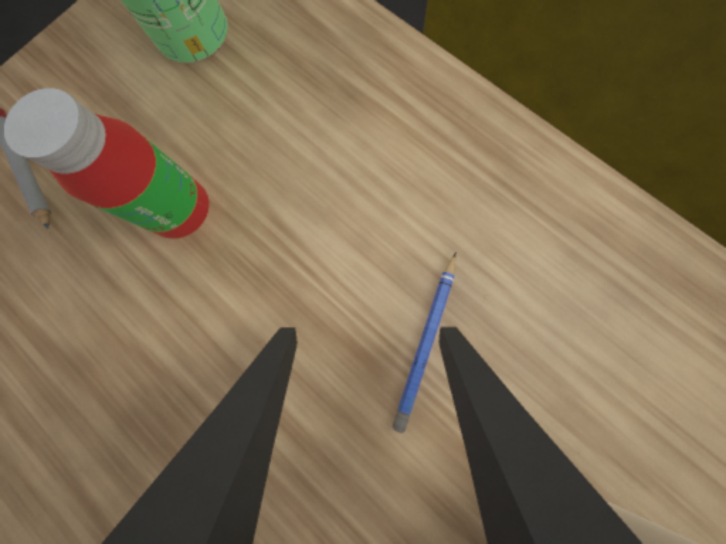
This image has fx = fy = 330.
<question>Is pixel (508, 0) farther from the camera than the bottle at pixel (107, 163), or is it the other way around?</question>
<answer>Pixel (508, 0).</answer>
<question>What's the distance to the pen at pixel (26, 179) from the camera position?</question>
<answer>Roughly 21.7 cm.</answer>
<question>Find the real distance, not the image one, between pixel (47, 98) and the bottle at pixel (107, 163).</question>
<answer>Roughly 2.9 cm.</answer>
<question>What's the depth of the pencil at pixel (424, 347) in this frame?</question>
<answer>Roughly 18.7 cm.</answer>
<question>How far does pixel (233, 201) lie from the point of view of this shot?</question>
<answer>Roughly 21.6 cm.</answer>
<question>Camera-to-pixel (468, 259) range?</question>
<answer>Roughly 20.2 cm.</answer>
